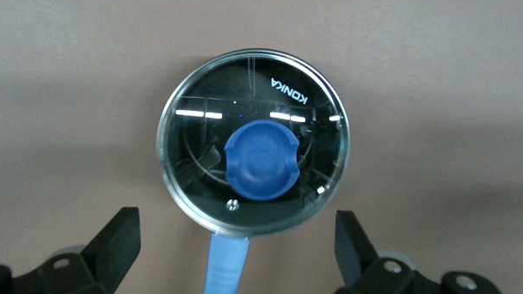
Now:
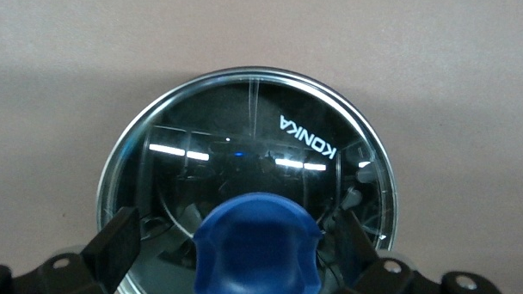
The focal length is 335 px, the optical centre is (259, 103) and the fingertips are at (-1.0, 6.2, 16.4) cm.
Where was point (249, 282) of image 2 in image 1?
[258, 174]
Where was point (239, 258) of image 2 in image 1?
[251, 160]
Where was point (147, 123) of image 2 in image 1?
[180, 94]
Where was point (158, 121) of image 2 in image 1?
[185, 93]
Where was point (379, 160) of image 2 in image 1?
[336, 104]
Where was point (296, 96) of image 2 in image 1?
[280, 67]
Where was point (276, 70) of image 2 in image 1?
[266, 50]
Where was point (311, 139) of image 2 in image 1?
[291, 92]
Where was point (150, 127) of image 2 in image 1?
[180, 98]
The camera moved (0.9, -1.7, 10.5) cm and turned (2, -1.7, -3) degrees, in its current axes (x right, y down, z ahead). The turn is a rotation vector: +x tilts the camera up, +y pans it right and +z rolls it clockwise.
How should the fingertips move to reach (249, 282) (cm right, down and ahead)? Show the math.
Match in image 1: (258, 174)
Lens distortion: small
With the camera's turn undone = (258, 174) rotated by (-2, 1.7, 3) degrees = (264, 186)
Shift in y = 186 - 282 = -96 px
Pixels from centre = 186 - 103 = 83 px
Depth = (focal length × move down - pixels from centre × move ahead) / shift = (335 × (-1.7) - 83 × 10.5) / (-96) = (-569.5 - 871.5) / (-96) = -1441 / (-96) = 15.0 cm
Right of the camera = (x - centre x) × depth / focal length = (249 - 259) × 15.0 / 335 = -0.4 cm
Down from the camera = (y - centre y) × depth / focal length = (282 - 103) × 15.0 / 335 = 8.0 cm
From the fingertips = (right, down, depth) - fingertips = (-0.4, 8.0, 15.0) - (-1.0, 6.2, 16.4) = (0.6, 1.8, -1.4) cm
Would the fingertips close on that exact spot? maybe
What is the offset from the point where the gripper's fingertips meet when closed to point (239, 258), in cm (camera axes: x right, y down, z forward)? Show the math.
Match in image 1: (251, 160)
Lens distortion: small
With the camera's turn undone = (251, 160) rotated by (-2, 1.7, 3) degrees = (258, 172)
Shift in y = 172 - 258 = -86 px
Pixels from centre = 172 - 103 = 69 px
Depth = (focal length × move down - pixels from centre × move ahead) / shift = (335 × (-1.7) - 69 × 10.5) / (-86) = (-569.5 - 724.5) / (-86) = -1294 / (-86) = 15.0 cm
Right of the camera = (x - centre x) × depth / focal length = (239 - 259) × 15.0 / 335 = -0.9 cm
Down from the camera = (y - centre y) × depth / focal length = (258 - 103) × 15.0 / 335 = 6.9 cm
From the fingertips = (right, down, depth) - fingertips = (-0.9, 6.9, 15.0) - (-1.0, 6.2, 16.4) = (0.1, 0.7, -1.4) cm
Would the fingertips close on that exact spot? yes
